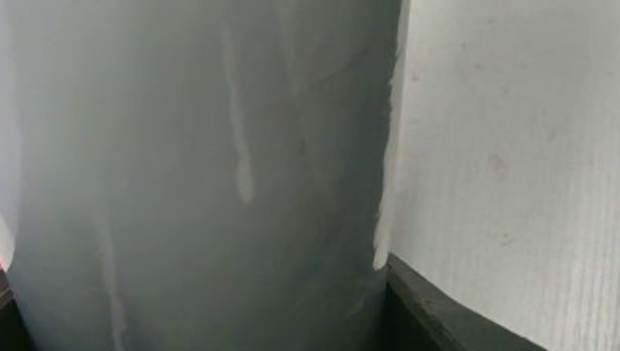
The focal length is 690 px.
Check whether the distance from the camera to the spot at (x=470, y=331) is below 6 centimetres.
No.

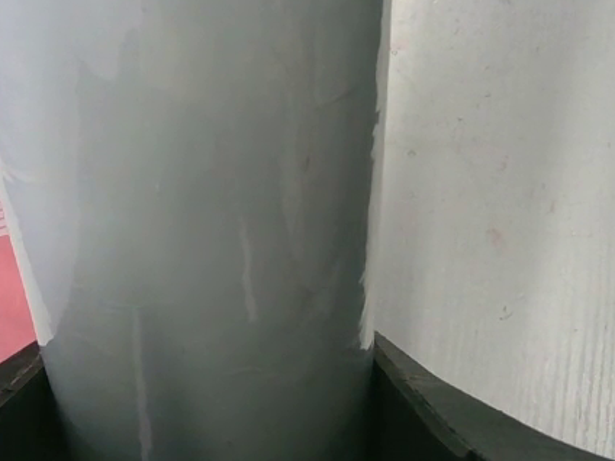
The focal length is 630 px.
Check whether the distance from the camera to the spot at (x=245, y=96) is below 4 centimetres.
No.

